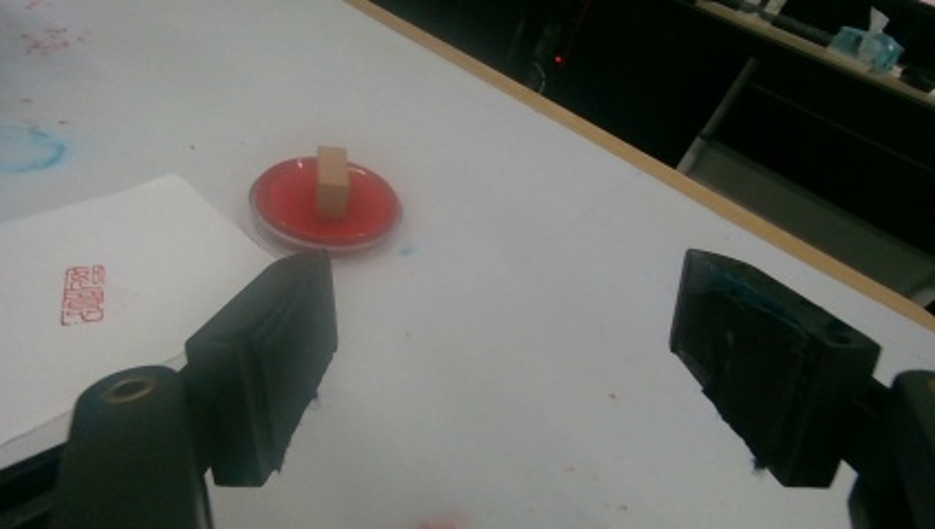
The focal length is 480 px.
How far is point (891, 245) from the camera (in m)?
1.39
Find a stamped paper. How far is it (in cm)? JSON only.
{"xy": [100, 287], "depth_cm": 19.6}
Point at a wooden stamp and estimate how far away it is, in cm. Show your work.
Position in the image: (331, 179)
Endpoints: (332, 148), (332, 219)
Apparent span = 219 - 148 = 71 px
Physical span ≈ 3.8 cm
Depth = focal length · physical span / apparent span = 480 · 3.8 / 71 = 25.7 cm
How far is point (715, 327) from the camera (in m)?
0.09
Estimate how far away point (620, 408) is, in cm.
22.5
